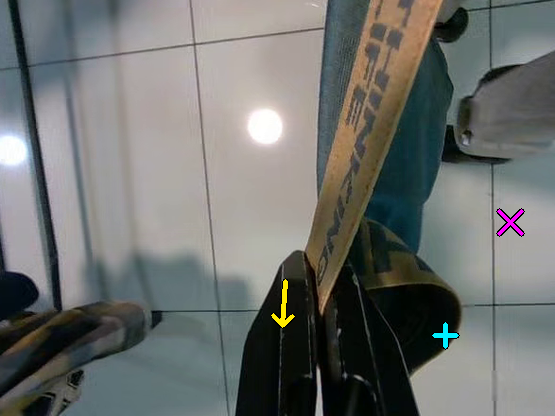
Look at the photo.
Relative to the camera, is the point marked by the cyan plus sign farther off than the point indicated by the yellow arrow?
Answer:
Yes.
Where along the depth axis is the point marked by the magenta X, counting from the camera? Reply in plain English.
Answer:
70 cm.
